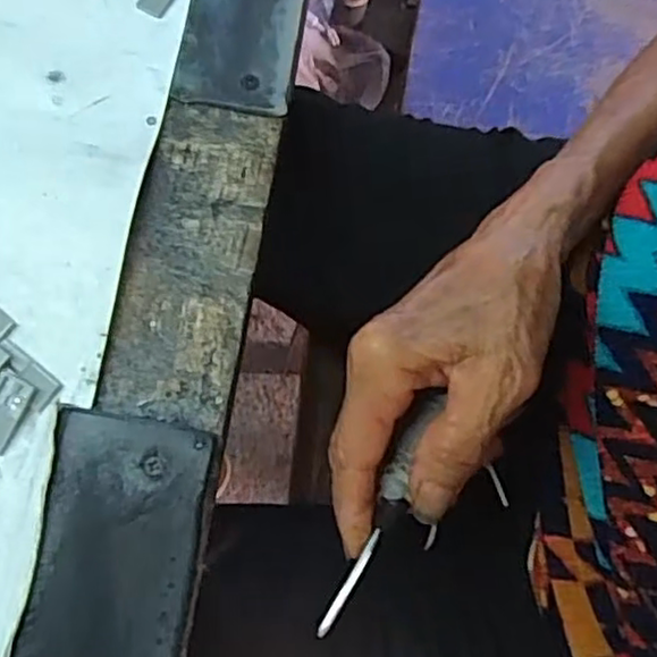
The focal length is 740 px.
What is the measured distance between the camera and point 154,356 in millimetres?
281

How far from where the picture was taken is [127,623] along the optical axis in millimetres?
244

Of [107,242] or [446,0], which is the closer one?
[107,242]

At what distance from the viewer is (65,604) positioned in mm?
243

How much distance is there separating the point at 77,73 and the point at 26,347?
130mm

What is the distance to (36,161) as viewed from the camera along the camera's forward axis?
29.3 centimetres

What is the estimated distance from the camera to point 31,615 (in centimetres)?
23.9

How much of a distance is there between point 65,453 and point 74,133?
13.7 cm

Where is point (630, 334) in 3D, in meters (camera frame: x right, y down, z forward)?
(0.112, 0.001, 0.297)

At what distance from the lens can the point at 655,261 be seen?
292 mm

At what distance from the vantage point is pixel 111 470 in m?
0.26

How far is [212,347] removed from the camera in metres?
0.28

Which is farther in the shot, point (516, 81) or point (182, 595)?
point (516, 81)

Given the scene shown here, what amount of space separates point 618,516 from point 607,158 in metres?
0.14

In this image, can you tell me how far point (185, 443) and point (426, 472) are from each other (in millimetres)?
84

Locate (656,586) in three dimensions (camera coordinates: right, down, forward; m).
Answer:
(0.108, 0.085, 0.274)

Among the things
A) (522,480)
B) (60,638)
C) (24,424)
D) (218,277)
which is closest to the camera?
(60,638)

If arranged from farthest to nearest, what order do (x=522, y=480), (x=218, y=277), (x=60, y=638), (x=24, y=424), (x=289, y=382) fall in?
(x=289, y=382)
(x=522, y=480)
(x=218, y=277)
(x=24, y=424)
(x=60, y=638)

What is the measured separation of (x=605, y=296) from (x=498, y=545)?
0.12m

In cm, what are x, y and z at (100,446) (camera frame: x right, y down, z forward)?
(-8.1, 4.2, 25.8)

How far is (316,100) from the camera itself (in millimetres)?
421

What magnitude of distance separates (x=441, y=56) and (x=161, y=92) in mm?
769

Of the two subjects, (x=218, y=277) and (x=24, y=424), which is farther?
(x=218, y=277)
